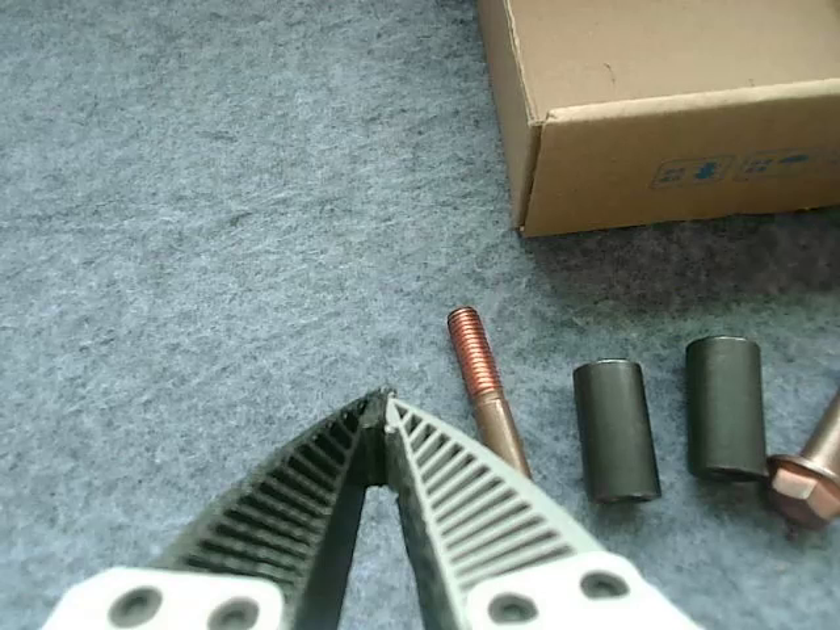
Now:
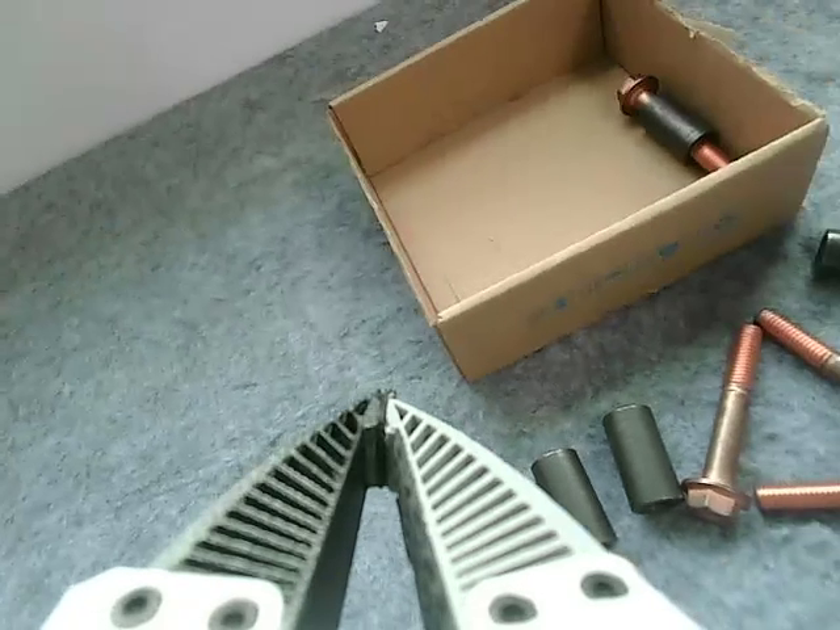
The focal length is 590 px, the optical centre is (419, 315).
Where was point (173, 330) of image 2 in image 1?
[144, 32]
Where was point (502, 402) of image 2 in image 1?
[556, 276]
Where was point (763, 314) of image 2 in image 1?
out of view
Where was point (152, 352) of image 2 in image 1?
[108, 51]
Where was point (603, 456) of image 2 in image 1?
[665, 388]
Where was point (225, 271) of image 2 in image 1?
out of view
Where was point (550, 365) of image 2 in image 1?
[635, 252]
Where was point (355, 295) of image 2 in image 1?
[401, 74]
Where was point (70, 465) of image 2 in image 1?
out of view
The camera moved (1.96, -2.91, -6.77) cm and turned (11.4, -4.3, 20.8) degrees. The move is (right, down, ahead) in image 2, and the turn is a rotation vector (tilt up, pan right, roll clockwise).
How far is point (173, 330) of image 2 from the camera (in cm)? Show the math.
Same point in image 1: (144, 32)
Lens distortion: small
Without the rotation = (144, 32) rotated by (-11.4, 4.3, -20.8) degrees = (154, 266)
Parallax in y = 266 - 330 = -64 px
Pixels from centre = 266 - 315 = -49 px
Depth = (focal length · move down - pixels from centre · move ahead) / parallax = (590 · (-2.91) - (-49) · (-6.77)) / (-64) = (-1716.9 - 331.73) / (-64) = -2048.63 / (-64) = 32.0 cm
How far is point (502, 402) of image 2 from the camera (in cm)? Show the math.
Same point in image 1: (556, 276)
Lens distortion: small
Without the rotation = (556, 276) rotated by (-11.4, 4.3, -20.8) degrees = (600, 336)
Parallax in x = 600 - 502 = 98 px
Pixels from centre = 600 - 419 = 181 px
Depth = (focal length · move right - pixels from centre · move ahead) / parallax = (590 · 1.96 - 181 · (-6.77)) / 98 = (1156.4 - (-1225.37)) / 98 = 2381.77 / 98 = 24.3 cm
